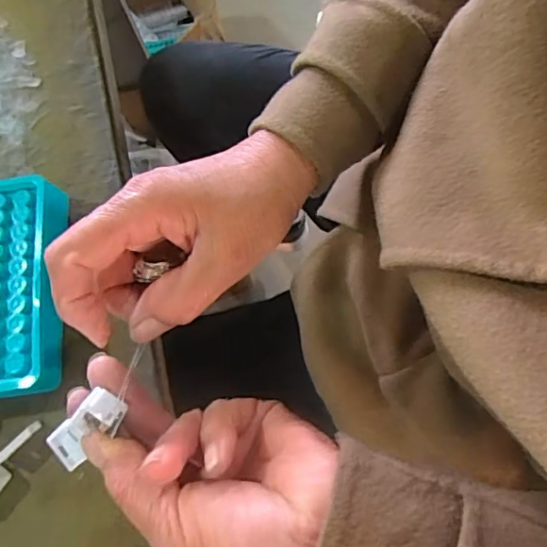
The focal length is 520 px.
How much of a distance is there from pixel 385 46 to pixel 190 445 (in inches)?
8.32

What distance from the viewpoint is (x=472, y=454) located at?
34.9 cm

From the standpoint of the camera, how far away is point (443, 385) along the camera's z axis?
0.34 m

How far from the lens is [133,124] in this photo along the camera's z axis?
90.9 cm

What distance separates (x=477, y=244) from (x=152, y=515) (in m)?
0.17

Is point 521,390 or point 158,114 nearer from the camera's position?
point 521,390

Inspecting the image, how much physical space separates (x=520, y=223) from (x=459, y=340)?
5.4 centimetres

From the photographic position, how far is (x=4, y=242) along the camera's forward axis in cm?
33.7

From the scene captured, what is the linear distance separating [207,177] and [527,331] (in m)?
0.15

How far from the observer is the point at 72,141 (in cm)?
38.5

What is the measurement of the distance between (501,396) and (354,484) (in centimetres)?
6.7

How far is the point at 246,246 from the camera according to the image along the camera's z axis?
9.42 inches

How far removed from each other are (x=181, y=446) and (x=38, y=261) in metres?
0.17

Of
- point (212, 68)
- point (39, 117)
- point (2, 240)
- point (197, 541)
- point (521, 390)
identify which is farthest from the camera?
point (212, 68)

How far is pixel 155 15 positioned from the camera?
1.07 m

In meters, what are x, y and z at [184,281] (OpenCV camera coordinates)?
(-0.039, 0.002, 0.237)

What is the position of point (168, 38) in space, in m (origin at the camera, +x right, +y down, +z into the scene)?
(-0.223, -0.499, 1.060)

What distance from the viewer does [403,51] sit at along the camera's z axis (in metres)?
0.26

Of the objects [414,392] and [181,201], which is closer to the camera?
[181,201]

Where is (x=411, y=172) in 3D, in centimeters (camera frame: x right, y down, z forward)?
(6.6, -4.9, 24.1)

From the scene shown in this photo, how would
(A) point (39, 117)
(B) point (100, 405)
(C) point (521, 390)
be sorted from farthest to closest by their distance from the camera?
(A) point (39, 117) > (B) point (100, 405) > (C) point (521, 390)

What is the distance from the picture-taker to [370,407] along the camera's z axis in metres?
0.43

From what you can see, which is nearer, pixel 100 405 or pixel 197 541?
pixel 197 541
